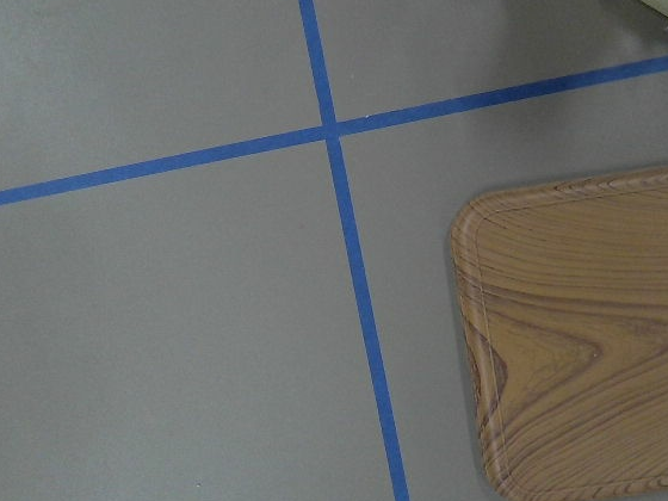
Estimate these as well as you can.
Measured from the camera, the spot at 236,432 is 40.7 centimetres away.
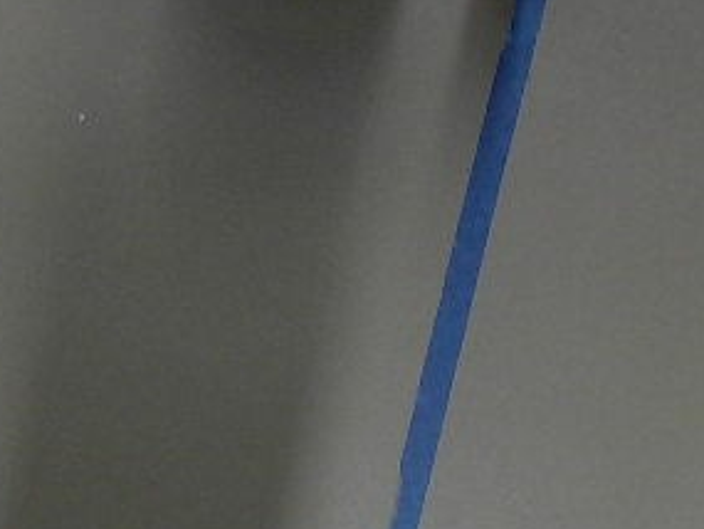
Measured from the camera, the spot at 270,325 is 36.1 centimetres away.
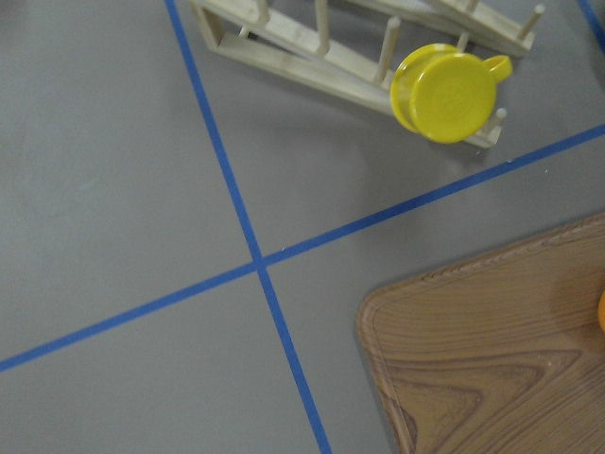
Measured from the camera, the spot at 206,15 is 41.3 centimetres away.
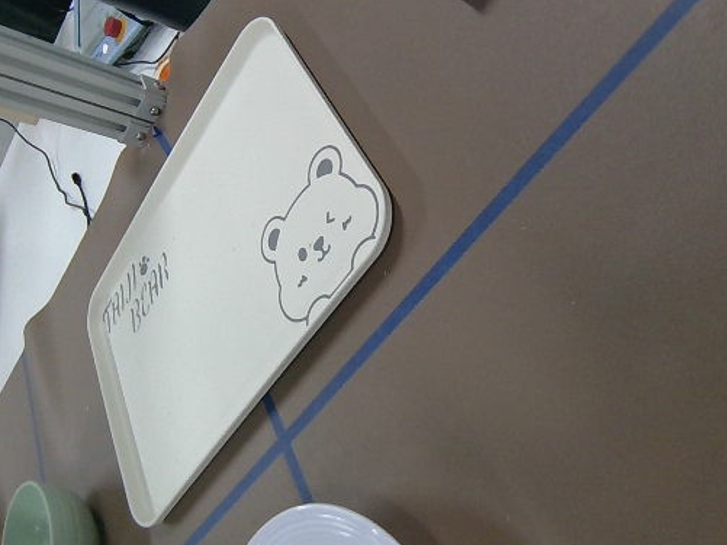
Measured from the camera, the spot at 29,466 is 79.6 centimetres away.
